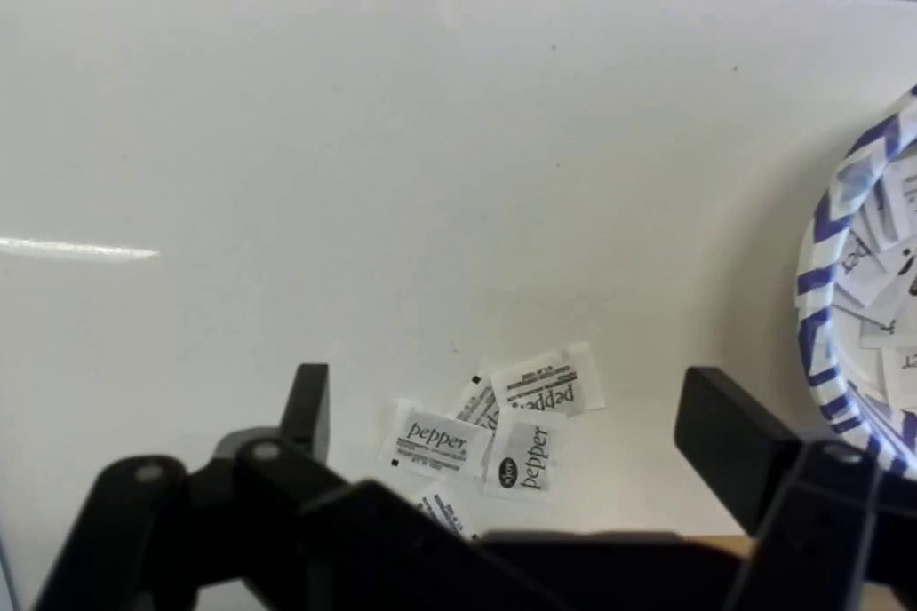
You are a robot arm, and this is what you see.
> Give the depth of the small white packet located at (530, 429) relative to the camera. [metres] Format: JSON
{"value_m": 0.245}
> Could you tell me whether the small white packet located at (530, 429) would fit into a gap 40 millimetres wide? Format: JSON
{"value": true}
